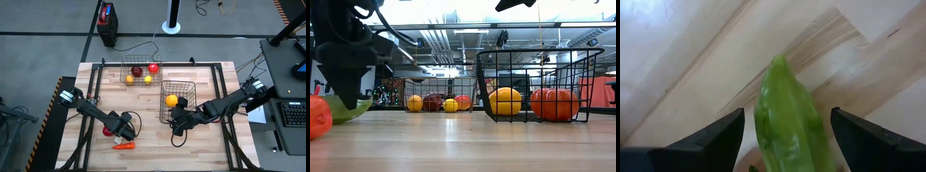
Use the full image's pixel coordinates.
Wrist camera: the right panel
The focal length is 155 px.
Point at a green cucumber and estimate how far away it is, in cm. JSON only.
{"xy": [784, 129], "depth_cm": 9.3}
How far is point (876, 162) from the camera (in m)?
0.066
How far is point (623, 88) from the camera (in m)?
0.181
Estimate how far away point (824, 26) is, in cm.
12.4
